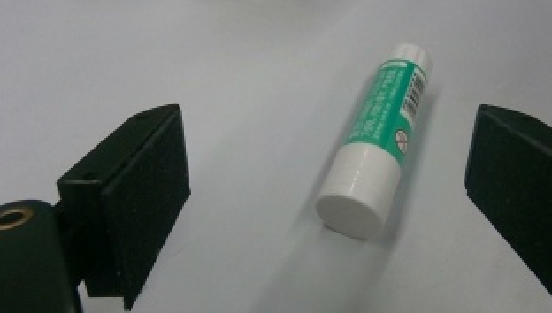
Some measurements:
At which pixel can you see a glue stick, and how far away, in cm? <377, 140>, 14.2 cm
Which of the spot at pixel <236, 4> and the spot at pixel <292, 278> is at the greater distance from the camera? The spot at pixel <236, 4>.
